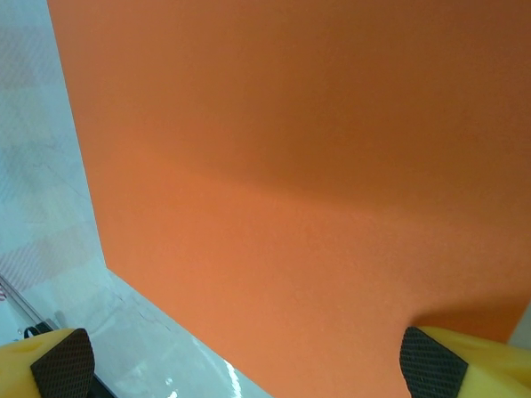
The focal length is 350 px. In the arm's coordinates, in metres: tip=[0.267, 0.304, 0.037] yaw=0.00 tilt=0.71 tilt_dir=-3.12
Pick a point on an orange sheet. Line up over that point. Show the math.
Orange sheet: pixel (309, 169)
Spot straight below the gripper: (304, 292)
Error right in the image ≈ -0.002 m
Error up in the image ≈ 0.042 m
Image right, in the arm's axes = (cos(yaw), sin(yaw)) = (cos(0.00), sin(0.00)) = (1.000, 0.000)
Image up, in the arm's axes = (-sin(yaw), cos(yaw)) = (0.000, 1.000)
Move = error right × image right + error up × image up = -0.002 × (1.000, 0.000) + 0.042 × (0.000, 1.000) = (-0.002, 0.042) m
Target = tip + move = (0.267, 0.304) + (-0.002, 0.042) = (0.265, 0.346) m
Length of the move = √((-0.002)² + 0.042²) = 0.042 m
Lined up already (within 0.02 m)? 0.042 ≥ 0.02, so no
